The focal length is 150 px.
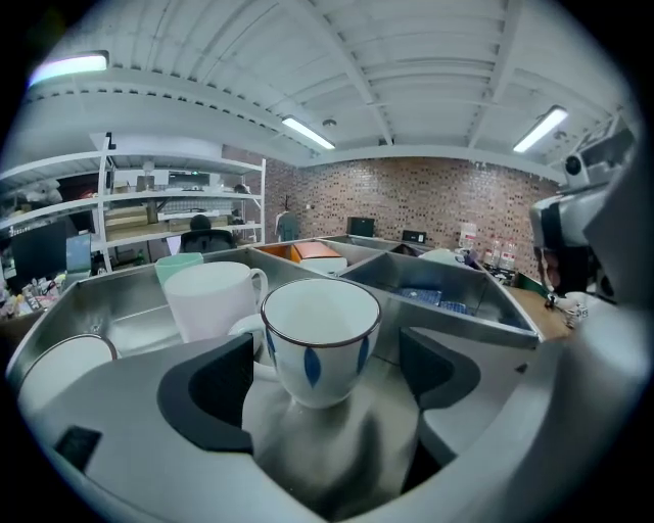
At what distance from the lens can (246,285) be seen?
0.119 meters

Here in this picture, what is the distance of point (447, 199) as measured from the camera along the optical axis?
2.273 m

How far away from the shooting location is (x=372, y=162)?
2805 mm

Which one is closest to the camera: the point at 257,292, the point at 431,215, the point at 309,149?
the point at 257,292

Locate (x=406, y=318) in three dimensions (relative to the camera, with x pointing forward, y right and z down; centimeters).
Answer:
(13.0, 7.1, 5.4)

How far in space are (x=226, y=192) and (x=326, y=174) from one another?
8.007 feet

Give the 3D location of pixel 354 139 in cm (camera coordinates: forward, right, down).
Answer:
(277.6, 53.0, -259.4)

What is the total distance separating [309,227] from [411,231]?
249.8 centimetres

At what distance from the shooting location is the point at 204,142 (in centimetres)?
321.6

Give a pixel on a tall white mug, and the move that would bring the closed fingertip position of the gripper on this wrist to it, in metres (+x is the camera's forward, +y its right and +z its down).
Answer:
(209,296), offset (-0.018, -0.092, -0.027)

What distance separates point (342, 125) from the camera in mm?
2248

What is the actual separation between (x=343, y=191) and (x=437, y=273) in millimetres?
3370

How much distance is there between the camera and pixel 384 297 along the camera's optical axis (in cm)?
14.0

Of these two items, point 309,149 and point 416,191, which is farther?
point 309,149

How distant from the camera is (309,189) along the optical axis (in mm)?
3689

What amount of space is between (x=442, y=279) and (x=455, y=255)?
0.210 ft

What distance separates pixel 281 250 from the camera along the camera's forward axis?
384 mm

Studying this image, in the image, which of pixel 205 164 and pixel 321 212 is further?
pixel 321 212
